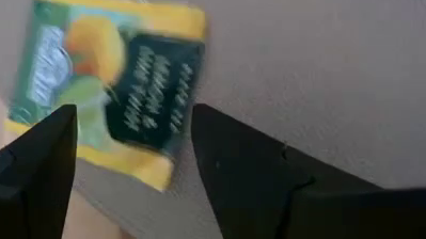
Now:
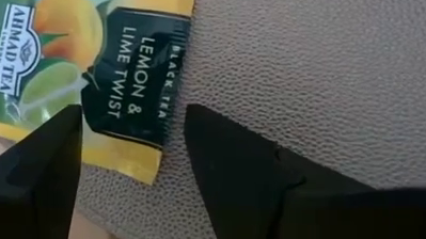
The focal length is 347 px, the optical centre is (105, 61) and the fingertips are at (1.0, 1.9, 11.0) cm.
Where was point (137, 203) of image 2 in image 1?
[149, 206]
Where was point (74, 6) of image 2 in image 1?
[101, 29]
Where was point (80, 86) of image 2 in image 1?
[104, 101]
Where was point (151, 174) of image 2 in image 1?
[163, 181]
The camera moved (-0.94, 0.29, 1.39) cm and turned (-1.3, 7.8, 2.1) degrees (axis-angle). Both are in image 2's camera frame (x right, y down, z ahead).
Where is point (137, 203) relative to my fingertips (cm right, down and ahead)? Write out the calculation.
In image 1: (149, 206)
Lens distortion: small
Corrected for the turn = (149, 206) rotated by (1.3, -7.8, -2.1) degrees = (106, 195)
Parallax in x = 106 - 137 = -31 px
Pixels from centre = 106 - 105 = 1 px
Depth = (focal length × move right - pixels from centre × move ahead) / parallax = (347 × (-0.94) - 1 × 1.39) / (-31) = (-326.18 - 1.39) / (-31) = -327.57 / (-31) = 10.6 cm
Right of the camera = (x - centre x) × depth / focal length = (137 - 105) × 10.6 / 347 = 1.0 cm
Down from the camera = (y - centre y) × depth / focal length = (203 - 61) × 10.6 / 347 = 4.3 cm
From the fingertips = (right, down, depth) - fingertips = (1.0, 4.3, 10.6) - (1.0, 1.9, 11.0) = (0.0, 2.4, -0.4) cm
If I closed now, would that point be between the fingertips? no
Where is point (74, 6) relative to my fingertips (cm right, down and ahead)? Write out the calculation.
In image 1: (101, 29)
Lens distortion: small
Corrected for the turn = (101, 29) rotated by (1.3, -7.8, -2.1) degrees = (52, 22)
Parallax in x = 52 - 74 = -22 px
Pixels from centre = 52 - 105 = -53 px
Depth = (focal length × move right - pixels from centre × move ahead) / parallax = (347 × (-0.94) - (-53) × 1.39) / (-22) = (-326.18 - (-73.67)) / (-22) = -252.51 / (-22) = 11.5 cm
Right of the camera = (x - centre x) × depth / focal length = (74 - 105) × 11.5 / 347 = -1.0 cm
Down from the camera = (y - centre y) × depth / focal length = (6 - 61) × 11.5 / 347 = -1.8 cm
From the fingertips = (right, down, depth) - fingertips = (-1.0, -1.8, 11.5) - (1.0, 1.9, 11.0) = (-2.0, -3.7, 0.5) cm
If I closed now, would that point be between the fingertips? no
